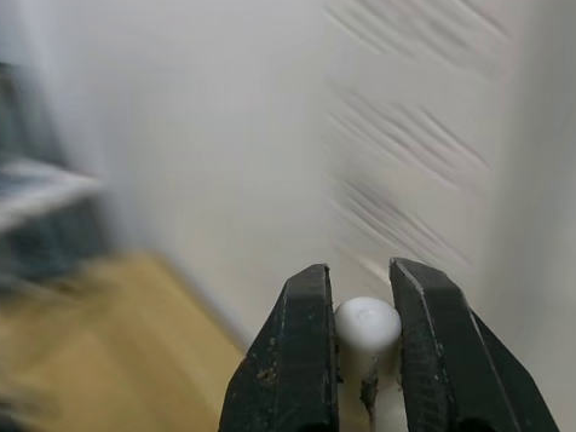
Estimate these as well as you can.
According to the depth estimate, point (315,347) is 68 millimeters from the camera.
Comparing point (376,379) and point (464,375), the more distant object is point (376,379).
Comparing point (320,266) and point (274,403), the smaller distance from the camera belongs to point (274,403).
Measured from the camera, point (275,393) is 63 millimeters away.
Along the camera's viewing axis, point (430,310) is 73 millimeters out.
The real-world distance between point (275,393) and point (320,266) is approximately 32 millimeters.
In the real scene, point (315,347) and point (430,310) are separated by 20 millimeters, point to point.
